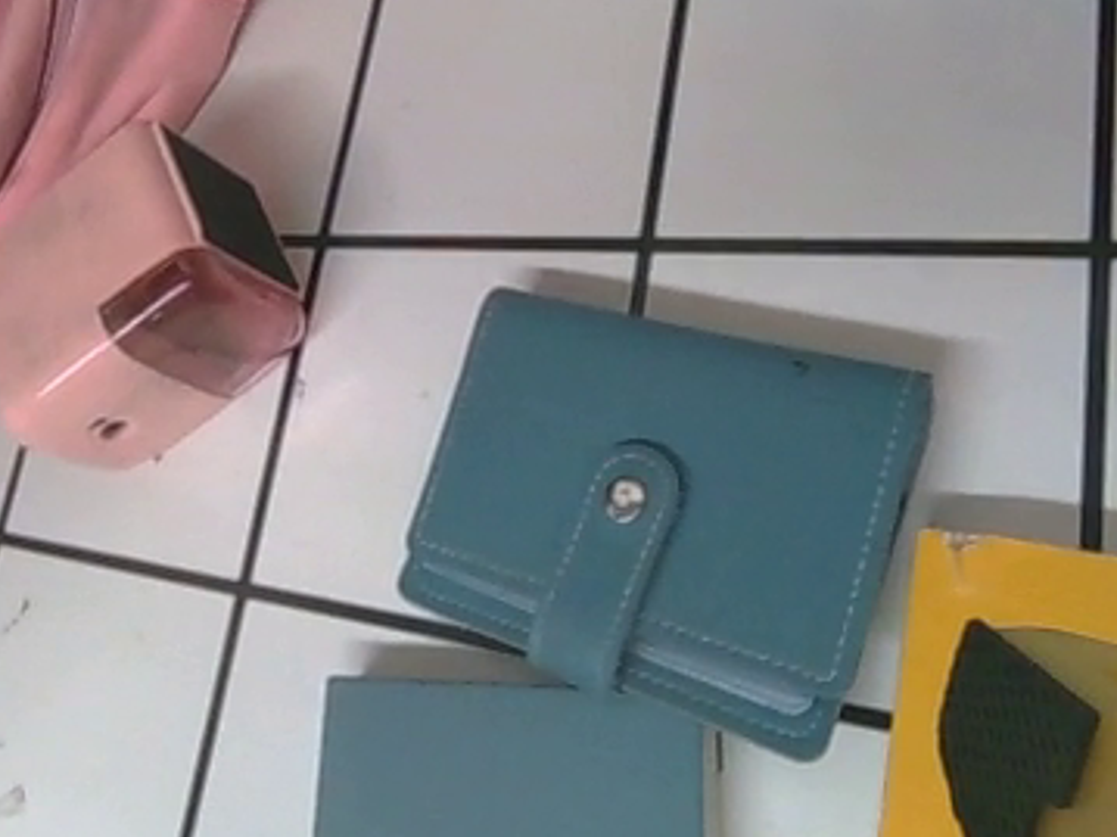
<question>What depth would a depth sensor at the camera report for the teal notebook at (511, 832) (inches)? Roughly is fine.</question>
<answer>10 inches, roughly.</answer>
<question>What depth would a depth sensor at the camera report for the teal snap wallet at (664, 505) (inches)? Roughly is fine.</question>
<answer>10 inches, roughly.</answer>
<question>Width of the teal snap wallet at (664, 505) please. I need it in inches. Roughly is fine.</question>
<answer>Somewhere near 4 inches.</answer>
